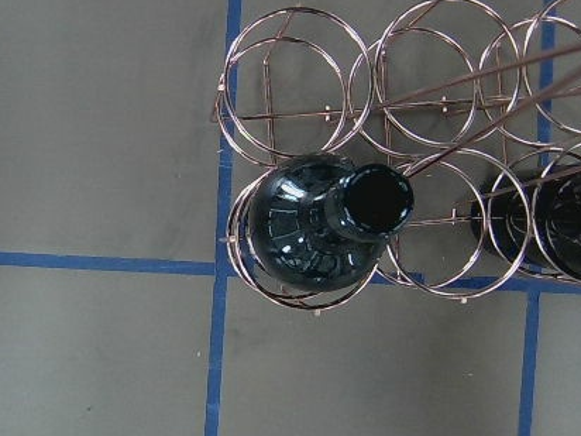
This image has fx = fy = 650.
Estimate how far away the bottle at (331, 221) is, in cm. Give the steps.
Real size ≈ 6.9 cm
Edges: (265, 178), (380, 254)
Apparent size = √((380 - 265)² + (254 - 178)²) = 138 px
Distance from the camera = focal length × real size / apparent size = 650 × 6.9 / 138 = 32.5 cm
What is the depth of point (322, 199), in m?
0.300
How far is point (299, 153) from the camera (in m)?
0.484
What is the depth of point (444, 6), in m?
0.483
